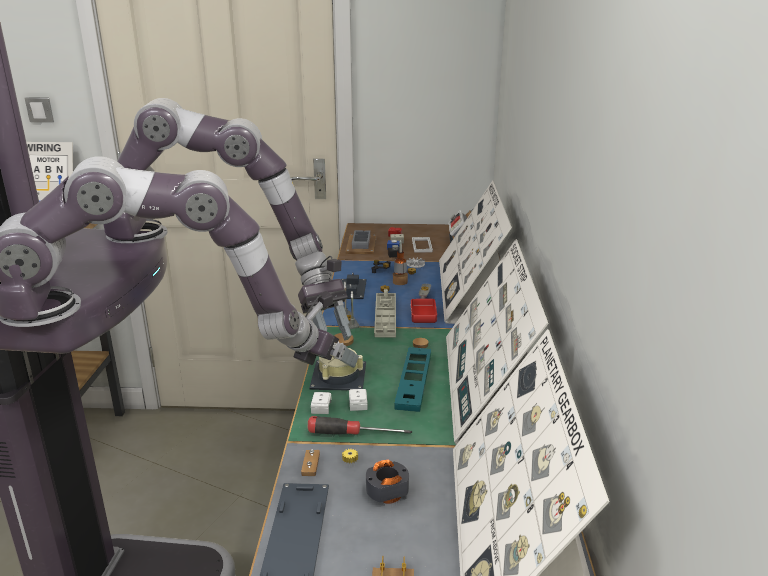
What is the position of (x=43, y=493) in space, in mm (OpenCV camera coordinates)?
(-739, 446, 1473)

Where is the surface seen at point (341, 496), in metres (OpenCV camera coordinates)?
(-0.073, 0.359, 1.167)

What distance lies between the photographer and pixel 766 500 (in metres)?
0.550

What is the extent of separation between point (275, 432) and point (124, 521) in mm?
658

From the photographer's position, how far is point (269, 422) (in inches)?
109.95

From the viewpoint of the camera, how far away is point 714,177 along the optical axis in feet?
2.147

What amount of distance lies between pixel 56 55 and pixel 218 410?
1.483m

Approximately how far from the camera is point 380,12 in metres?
2.205

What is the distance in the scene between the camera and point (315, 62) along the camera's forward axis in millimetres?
2280

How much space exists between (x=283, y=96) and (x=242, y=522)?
4.769ft

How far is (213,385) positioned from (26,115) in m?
1.236

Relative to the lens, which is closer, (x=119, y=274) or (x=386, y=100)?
(x=119, y=274)

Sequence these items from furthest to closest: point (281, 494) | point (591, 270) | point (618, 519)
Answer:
point (281, 494)
point (591, 270)
point (618, 519)

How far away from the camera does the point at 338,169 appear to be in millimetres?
2427

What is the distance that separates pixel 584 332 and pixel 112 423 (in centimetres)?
225.3

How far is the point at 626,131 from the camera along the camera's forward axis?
926 mm

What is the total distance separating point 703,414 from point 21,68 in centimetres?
243.9

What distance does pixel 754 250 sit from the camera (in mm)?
576

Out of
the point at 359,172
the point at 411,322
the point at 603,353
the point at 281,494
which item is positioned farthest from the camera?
the point at 359,172

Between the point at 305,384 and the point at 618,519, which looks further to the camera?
the point at 305,384

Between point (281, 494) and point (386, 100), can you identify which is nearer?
point (281, 494)

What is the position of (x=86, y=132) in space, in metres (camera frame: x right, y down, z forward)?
(-1.057, -0.552, 2.410)

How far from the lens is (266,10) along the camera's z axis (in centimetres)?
222.3
